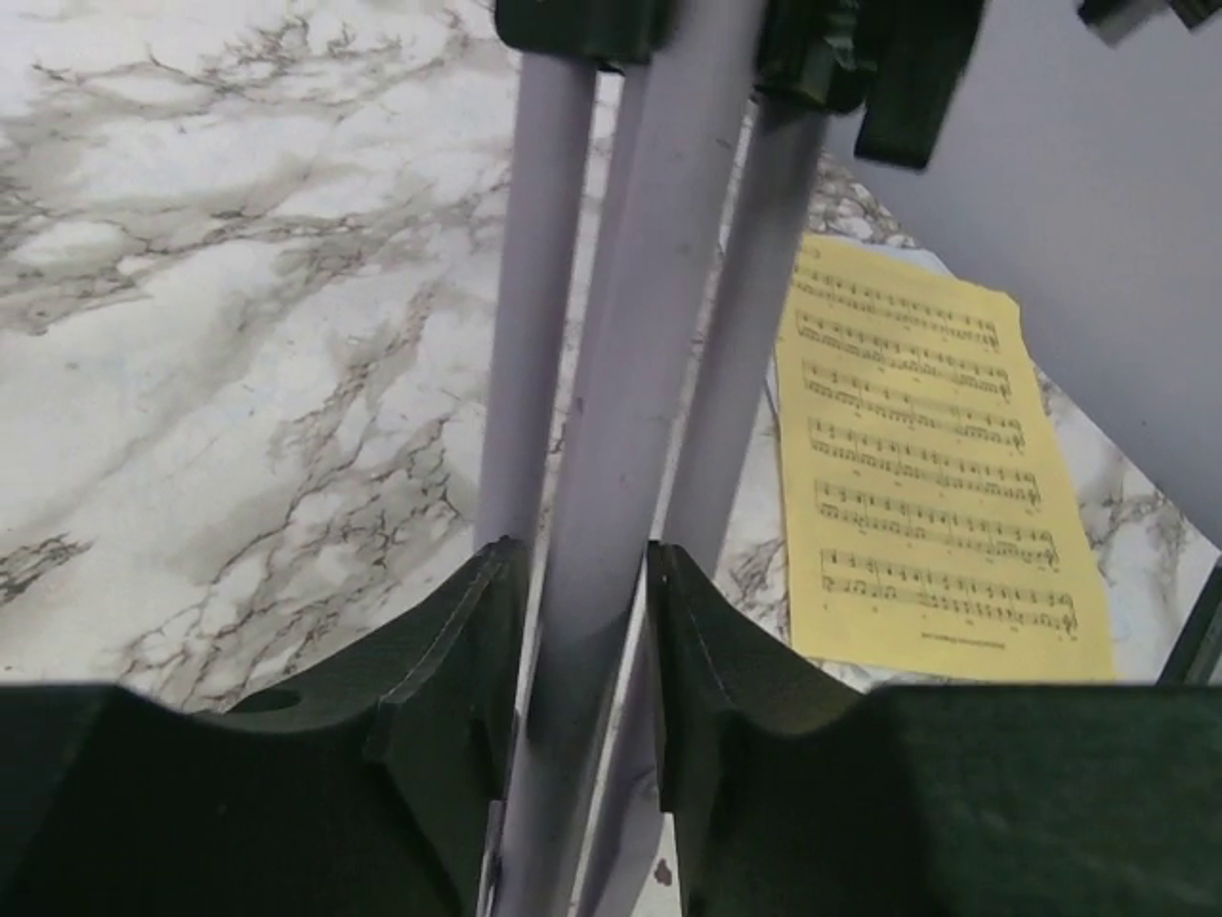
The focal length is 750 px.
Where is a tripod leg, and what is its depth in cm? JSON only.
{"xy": [697, 86], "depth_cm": 10.3}
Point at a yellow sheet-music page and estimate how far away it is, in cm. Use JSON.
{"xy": [944, 562], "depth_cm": 42.2}
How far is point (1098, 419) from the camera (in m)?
0.556
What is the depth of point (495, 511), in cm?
14.8
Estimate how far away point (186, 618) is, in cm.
28.1
